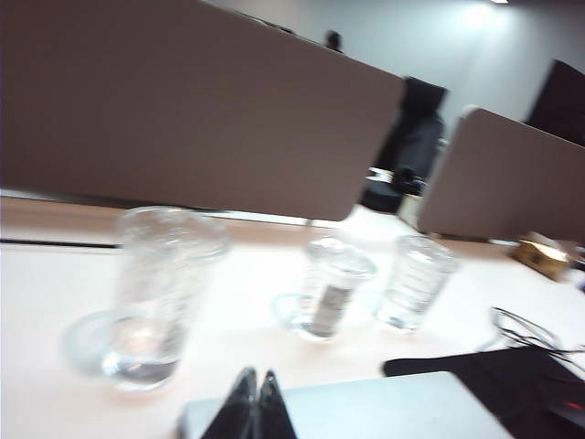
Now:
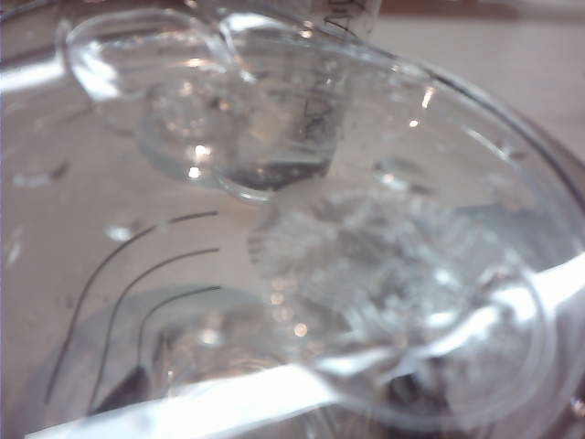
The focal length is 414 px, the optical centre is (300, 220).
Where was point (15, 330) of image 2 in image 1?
out of view
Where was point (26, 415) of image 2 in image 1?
out of view
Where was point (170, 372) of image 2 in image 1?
out of view
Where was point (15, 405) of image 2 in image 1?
out of view
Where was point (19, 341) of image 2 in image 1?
out of view
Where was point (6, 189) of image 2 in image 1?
out of view
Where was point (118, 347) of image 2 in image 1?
out of view
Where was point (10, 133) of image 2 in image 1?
out of view
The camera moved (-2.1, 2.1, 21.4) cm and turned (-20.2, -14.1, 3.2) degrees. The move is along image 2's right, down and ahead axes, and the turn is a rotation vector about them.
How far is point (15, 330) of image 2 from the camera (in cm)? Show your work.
Match in image 1: out of view, so can't triangulate
Estimated depth ≈ 15.7 cm
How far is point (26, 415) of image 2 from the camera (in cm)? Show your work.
Match in image 1: out of view, so can't triangulate
Estimated depth ≈ 13.4 cm
